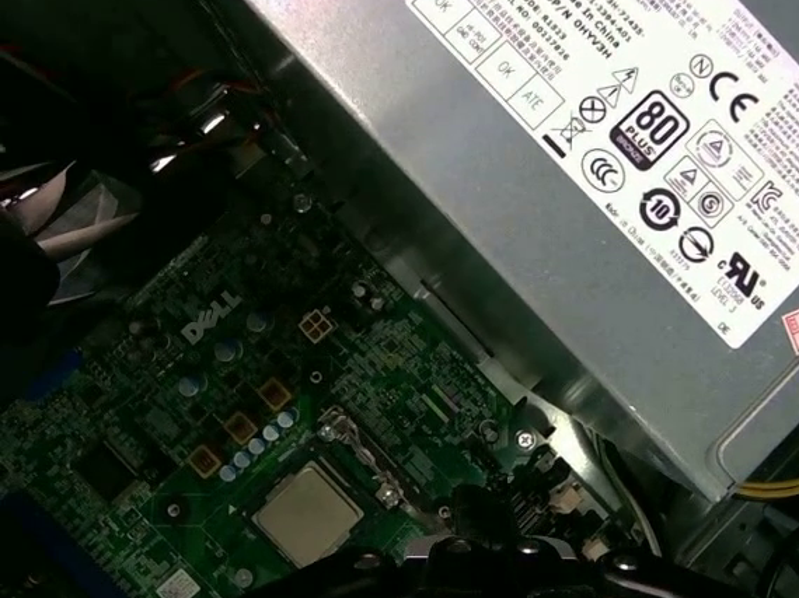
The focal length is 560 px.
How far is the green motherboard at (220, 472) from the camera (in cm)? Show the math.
Actual span ~ 15.9 cm
Edges: (111, 577), (406, 294)
Span in the image = sqrt((406 - 111)**2 + (577 - 294)**2) = 409 px
Distance = focal length * actual span / span in the image = 560 * 15.9 / 409 = 21.8 cm
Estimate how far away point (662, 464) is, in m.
0.10
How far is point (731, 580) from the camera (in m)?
0.24
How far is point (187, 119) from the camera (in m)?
0.18
